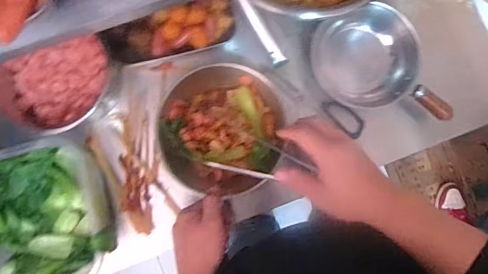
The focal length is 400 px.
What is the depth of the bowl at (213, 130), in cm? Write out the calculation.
Edge pixels: (224, 63), (224, 196)
True size ≈ 19.5 cm
Size in pixels = 196 − 63 = 133 px
Distance from the camera = focal length × true size / size in pixels = 400 × 19.5 / 133 = 58.6 cm
